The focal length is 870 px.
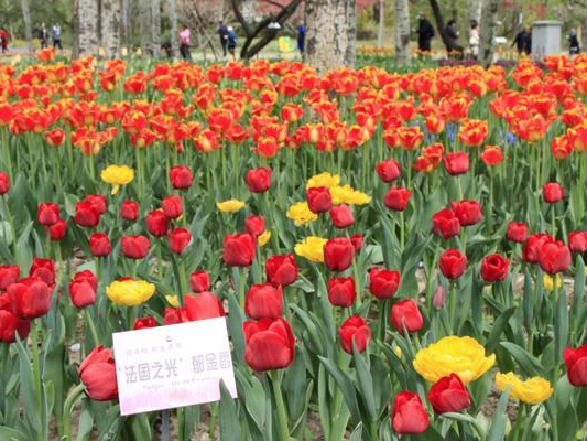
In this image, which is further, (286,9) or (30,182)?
(286,9)

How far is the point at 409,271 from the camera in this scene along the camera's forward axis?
3075 mm

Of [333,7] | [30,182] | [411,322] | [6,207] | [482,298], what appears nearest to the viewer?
[411,322]

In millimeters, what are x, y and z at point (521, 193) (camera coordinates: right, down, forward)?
(1181, -140, 4533)

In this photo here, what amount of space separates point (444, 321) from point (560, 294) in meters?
0.33

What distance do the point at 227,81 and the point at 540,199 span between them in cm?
536

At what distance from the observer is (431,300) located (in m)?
2.68

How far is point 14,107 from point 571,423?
3.78m

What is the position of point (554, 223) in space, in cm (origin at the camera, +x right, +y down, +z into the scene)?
(112, 1, 376)

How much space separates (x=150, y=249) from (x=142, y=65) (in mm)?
9496

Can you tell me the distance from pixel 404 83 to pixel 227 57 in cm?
1198

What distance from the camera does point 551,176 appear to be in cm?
495

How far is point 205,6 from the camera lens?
123ft

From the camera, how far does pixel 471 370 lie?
171 cm

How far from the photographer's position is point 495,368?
2.83 metres

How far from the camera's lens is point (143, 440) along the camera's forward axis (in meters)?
2.04

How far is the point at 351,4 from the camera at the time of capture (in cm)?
658

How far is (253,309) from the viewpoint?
6.22ft

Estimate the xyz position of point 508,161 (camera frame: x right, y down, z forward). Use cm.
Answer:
(128, -35, 520)

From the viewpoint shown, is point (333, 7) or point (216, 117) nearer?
point (216, 117)

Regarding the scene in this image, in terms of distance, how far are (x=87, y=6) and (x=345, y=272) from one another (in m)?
10.5

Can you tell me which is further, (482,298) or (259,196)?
(259,196)

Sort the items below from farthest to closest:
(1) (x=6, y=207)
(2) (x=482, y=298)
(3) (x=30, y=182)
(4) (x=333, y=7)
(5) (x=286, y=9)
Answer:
(5) (x=286, y=9) > (4) (x=333, y=7) > (3) (x=30, y=182) > (1) (x=6, y=207) > (2) (x=482, y=298)
